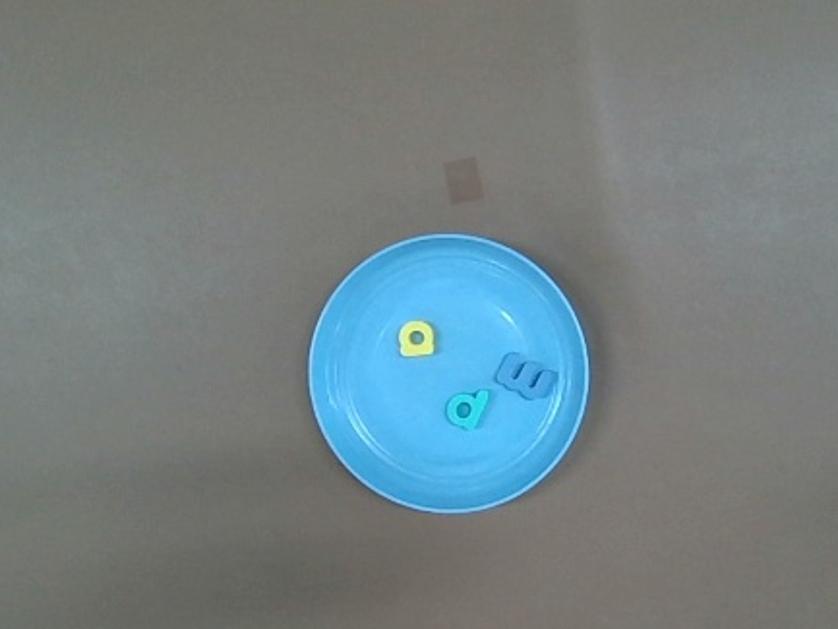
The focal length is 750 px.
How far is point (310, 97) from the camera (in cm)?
53.4
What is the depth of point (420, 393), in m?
0.551
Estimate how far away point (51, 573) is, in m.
0.581
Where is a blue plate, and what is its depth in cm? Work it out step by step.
Pixel: (442, 432)
Edge pixels: (310, 373), (587, 373)
Size in the image = 587 - 310 = 277 px
Real size ≈ 19.6 cm
Distance from the camera = focal length * real size / size in the image = 750 * 19.6 / 277 = 53.1 cm
